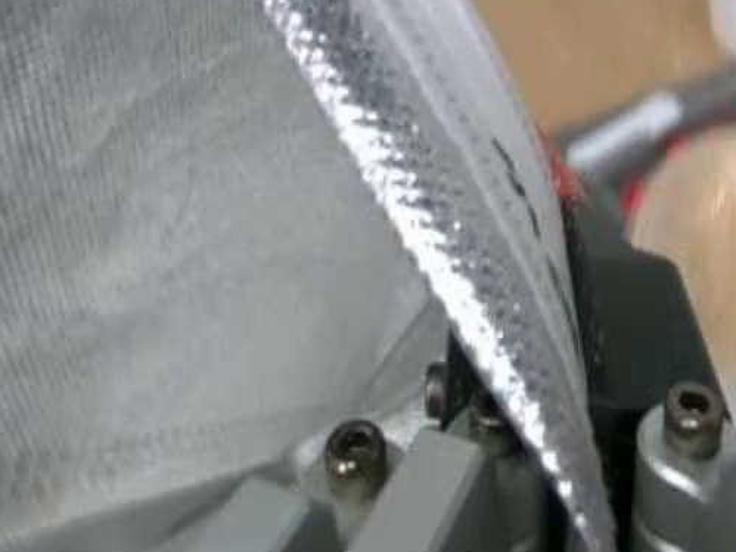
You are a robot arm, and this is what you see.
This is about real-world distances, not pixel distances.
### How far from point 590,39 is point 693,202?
38.3 cm

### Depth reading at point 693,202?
49.1 cm

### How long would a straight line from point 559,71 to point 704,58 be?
16.3 cm

